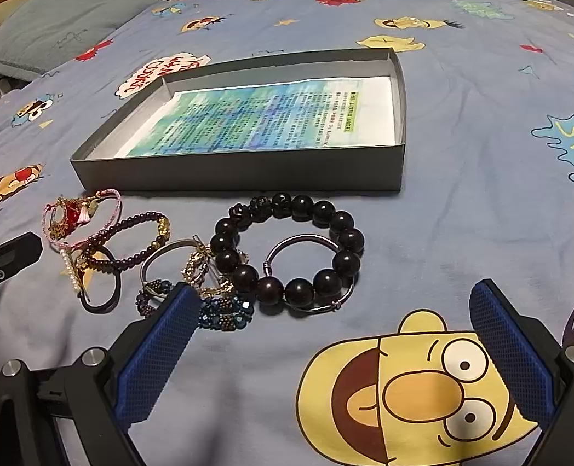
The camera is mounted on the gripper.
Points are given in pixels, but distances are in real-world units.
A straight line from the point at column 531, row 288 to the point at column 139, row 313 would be 22.7 centimeters long.
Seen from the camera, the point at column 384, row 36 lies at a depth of 43.1 centimeters.
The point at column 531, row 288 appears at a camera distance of 14.4 centimeters.
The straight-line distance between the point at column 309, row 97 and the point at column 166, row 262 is 21.7 centimeters.
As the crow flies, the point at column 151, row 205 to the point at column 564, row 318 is 28.8 centimeters.
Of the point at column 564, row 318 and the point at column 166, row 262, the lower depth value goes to the point at column 564, row 318.
